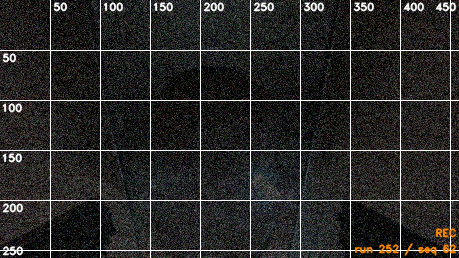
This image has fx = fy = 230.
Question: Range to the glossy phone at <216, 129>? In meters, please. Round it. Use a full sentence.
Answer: The distance from the camera to the glossy phone at <216, 129> is 0.09 m.

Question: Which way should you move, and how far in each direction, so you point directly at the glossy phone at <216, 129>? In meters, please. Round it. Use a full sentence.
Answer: To point right at the glossy phone at <216, 129>, I need to shift 0.00 m left and 0.03 m up.

